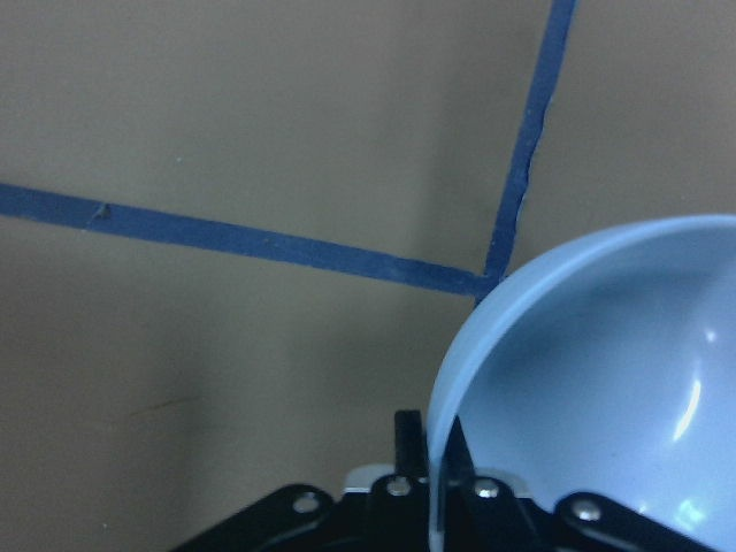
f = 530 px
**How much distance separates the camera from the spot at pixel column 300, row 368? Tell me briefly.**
It's about 202 mm away.

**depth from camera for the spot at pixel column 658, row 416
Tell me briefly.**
Roughly 191 mm from the viewpoint.

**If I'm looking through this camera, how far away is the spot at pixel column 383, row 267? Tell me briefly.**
200 mm.

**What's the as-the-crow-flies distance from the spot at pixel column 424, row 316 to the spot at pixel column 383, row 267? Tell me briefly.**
26 mm

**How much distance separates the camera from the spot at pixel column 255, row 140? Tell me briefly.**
182 mm, roughly.

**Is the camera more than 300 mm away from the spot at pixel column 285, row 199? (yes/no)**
No.

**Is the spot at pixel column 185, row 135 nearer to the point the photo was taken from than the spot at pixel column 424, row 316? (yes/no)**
Yes.

